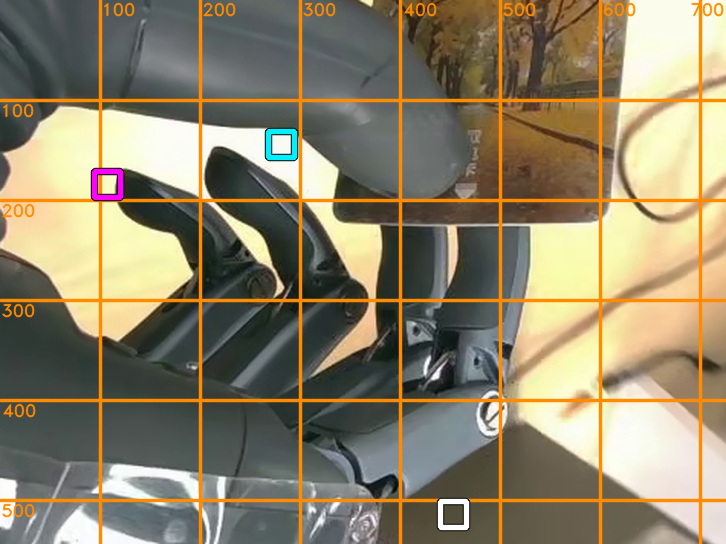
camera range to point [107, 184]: 33.2 centimeters
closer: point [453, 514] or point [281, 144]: point [281, 144]
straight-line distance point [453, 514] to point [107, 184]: 29.2 centimeters
